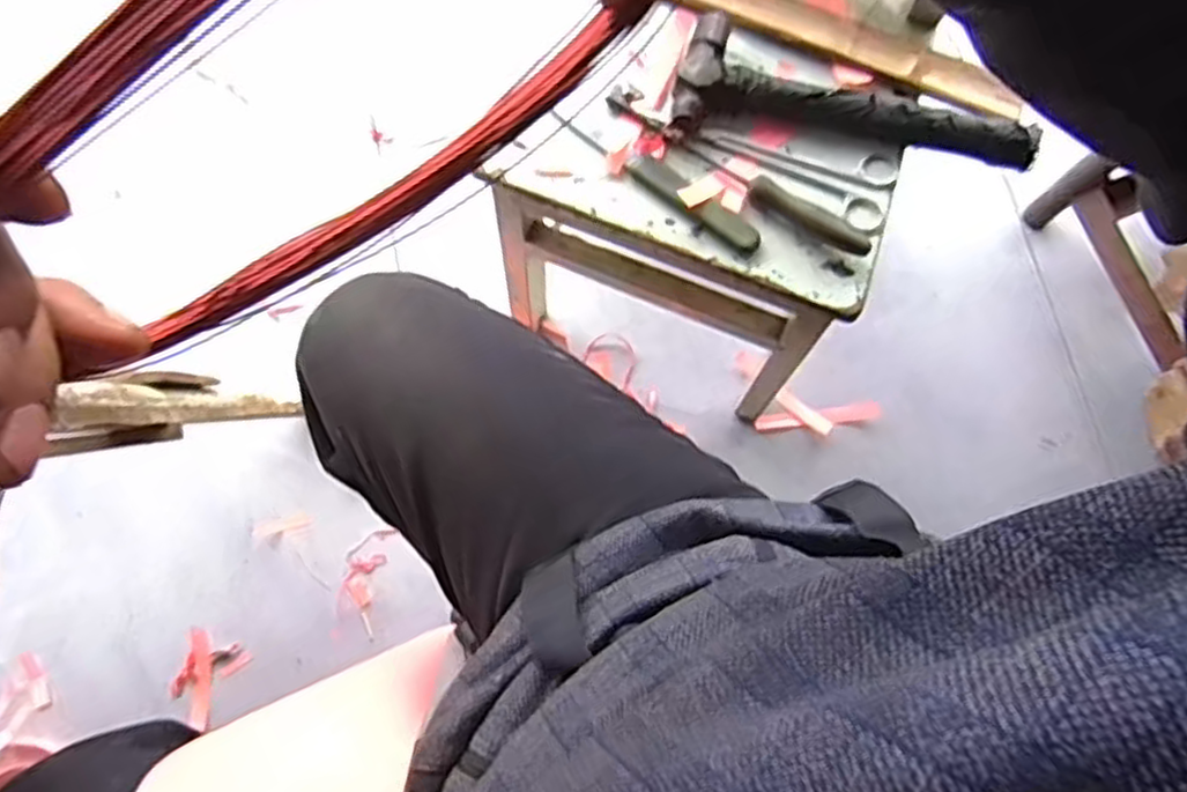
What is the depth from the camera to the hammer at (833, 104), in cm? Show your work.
Opposite edges: (674, 90), (1040, 137)
True size across the view ≈ 30.1 cm
Size in pixels = √((1040 − 674)² + (137 − 90)²) = 369 px
Focal length ≈ 820 px
Distance from the camera = focal length × true size ÷ size in pixels = 820 × 30.1 ÷ 369 = 66.9 cm
